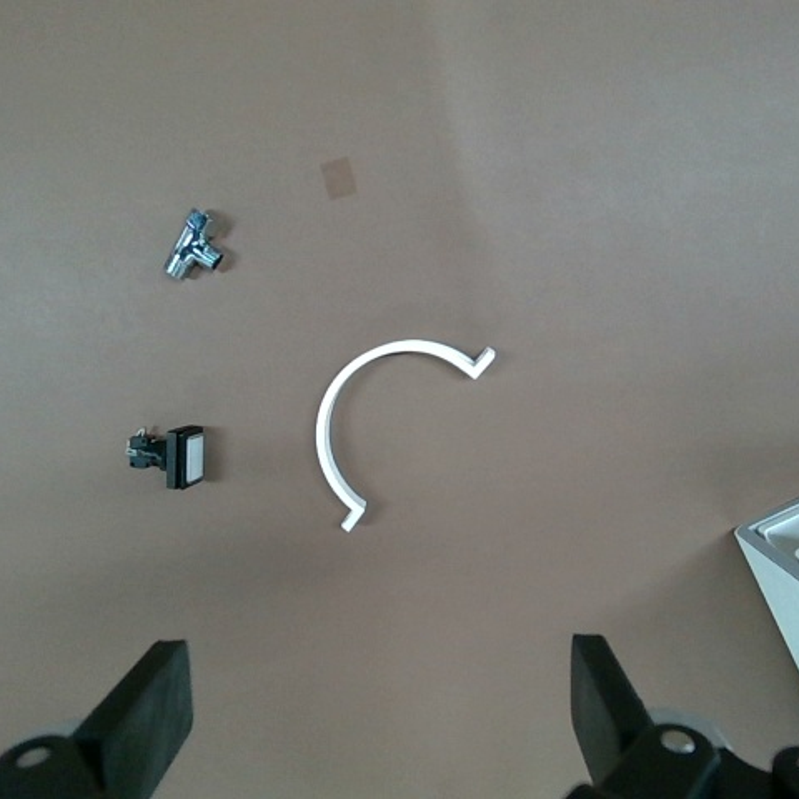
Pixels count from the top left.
(1) Per the end effector's camera, does it need to go up or down to point at the white curved clip? Tell me briefly.
Solution: Up, in the image.
(2) Is the white curved clip still farther away than 630 mm along the line the tool tip is pointing?
Solution: no
(3) is the gripper right of the white curved clip
Solution: no
